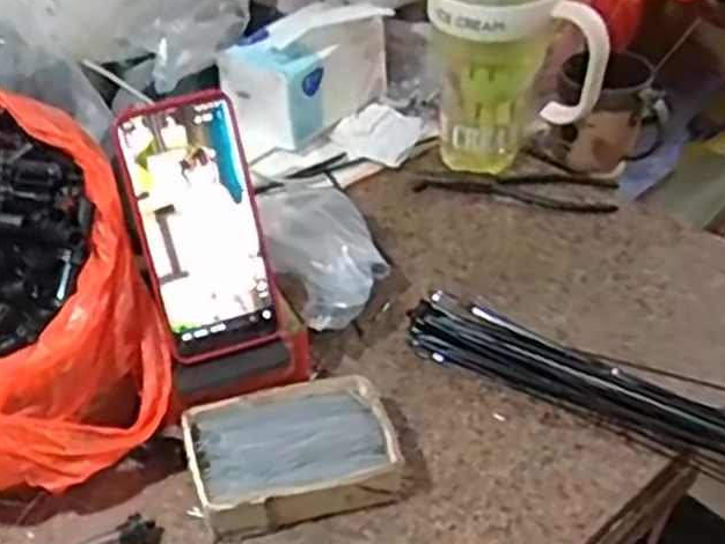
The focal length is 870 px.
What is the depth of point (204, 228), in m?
0.557
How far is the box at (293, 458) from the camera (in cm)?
57.2
